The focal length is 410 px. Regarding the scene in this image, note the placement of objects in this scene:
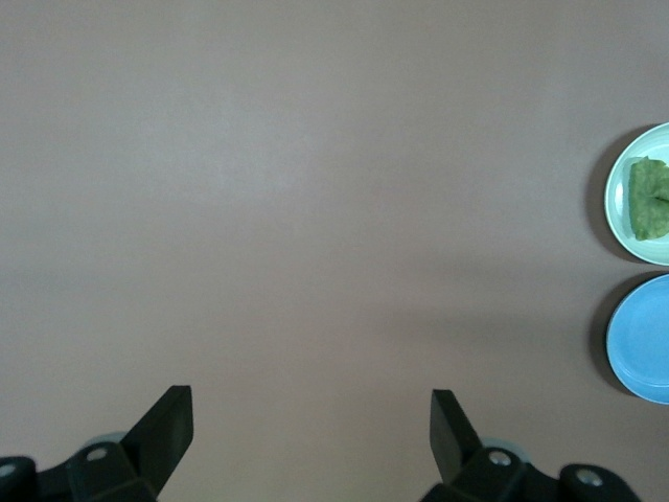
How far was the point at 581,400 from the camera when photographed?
623 millimetres

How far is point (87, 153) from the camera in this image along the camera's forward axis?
23.69 inches

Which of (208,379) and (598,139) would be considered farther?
(208,379)

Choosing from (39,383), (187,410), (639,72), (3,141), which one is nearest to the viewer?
(187,410)

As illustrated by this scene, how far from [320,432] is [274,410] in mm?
82

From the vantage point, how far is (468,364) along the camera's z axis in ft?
2.042

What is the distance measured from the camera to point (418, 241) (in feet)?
1.970

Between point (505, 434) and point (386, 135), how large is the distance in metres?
0.498

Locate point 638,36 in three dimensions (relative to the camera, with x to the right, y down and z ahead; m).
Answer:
(0.412, -0.301, 0.552)

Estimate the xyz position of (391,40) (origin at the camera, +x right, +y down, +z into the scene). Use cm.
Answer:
(7.5, -30.2, 56.5)

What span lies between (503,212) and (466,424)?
1.715 feet

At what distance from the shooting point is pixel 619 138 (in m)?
0.571

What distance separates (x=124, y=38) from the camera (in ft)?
1.895

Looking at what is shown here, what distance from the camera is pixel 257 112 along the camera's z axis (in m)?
0.585

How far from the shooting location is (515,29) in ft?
1.827

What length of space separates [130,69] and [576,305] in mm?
746

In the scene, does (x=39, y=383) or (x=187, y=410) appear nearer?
(x=187, y=410)
